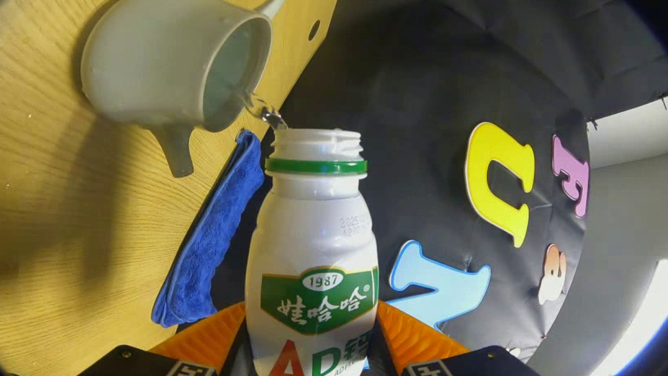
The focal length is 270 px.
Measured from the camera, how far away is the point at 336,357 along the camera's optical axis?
8.9 cm

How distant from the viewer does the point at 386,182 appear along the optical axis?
54.8cm

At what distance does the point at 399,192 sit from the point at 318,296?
485 mm

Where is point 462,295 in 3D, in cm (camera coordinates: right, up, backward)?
(31.3, -28.4, -52.2)

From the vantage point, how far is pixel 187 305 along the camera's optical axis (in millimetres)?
330

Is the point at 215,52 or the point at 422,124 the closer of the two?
the point at 215,52

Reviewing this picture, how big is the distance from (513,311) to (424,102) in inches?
28.83

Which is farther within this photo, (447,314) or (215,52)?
(447,314)

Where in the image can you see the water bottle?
(313, 273)

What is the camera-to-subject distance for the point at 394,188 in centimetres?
54.9

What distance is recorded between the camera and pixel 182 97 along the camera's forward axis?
0.074 m

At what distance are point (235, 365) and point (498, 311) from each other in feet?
2.509

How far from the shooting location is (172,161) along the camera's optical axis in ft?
0.319

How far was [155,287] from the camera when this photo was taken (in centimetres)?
26.1

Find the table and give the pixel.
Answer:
(52,216)

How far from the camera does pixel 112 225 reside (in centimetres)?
14.5

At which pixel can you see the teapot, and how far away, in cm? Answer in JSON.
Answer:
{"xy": [168, 73], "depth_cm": 6.9}

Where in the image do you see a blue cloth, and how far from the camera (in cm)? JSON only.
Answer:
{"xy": [212, 237], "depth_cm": 36.1}

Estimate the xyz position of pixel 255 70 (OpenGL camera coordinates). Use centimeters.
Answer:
(-3.9, 6.8, -11.7)

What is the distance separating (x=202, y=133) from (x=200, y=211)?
0.145m
